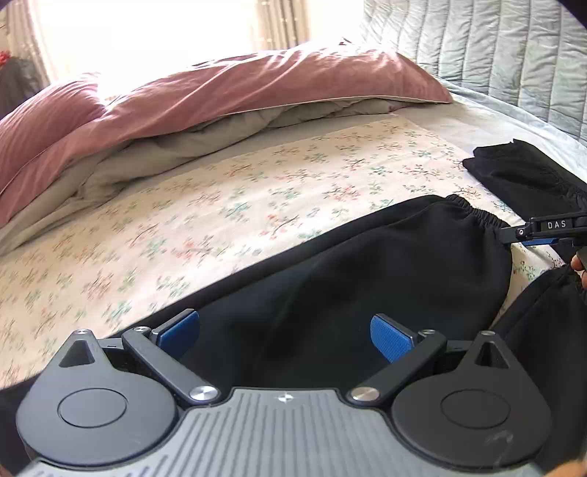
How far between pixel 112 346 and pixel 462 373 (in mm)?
118

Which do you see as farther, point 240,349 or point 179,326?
point 240,349

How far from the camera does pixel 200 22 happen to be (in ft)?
5.361

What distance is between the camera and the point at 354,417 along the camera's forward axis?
5.2 cm

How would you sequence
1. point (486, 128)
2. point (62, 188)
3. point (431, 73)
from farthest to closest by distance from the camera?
point (431, 73) → point (486, 128) → point (62, 188)

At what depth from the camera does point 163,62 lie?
1708 mm

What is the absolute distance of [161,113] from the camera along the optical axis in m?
0.481

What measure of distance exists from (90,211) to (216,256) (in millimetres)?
355

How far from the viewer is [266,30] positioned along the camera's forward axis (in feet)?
5.623

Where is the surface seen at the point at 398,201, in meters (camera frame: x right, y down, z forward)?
(0.153, -0.068, 0.344)

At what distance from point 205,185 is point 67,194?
0.358m

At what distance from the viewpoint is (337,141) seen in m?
0.525

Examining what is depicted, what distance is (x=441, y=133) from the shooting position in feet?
1.715

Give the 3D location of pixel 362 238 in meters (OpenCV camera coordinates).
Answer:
(0.079, -0.013, 0.272)

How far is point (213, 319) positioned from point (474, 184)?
0.430m

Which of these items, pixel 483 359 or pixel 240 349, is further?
pixel 240 349

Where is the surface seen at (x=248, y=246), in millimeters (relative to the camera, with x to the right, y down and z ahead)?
(-42, -6, 308)

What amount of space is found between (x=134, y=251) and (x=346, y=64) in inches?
27.00

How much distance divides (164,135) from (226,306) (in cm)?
44.5

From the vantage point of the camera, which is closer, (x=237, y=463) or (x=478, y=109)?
(x=237, y=463)

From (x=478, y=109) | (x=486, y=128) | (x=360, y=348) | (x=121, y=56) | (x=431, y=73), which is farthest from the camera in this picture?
(x=121, y=56)

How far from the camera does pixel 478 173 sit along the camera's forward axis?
36.6 cm

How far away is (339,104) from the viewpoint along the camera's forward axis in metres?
0.644
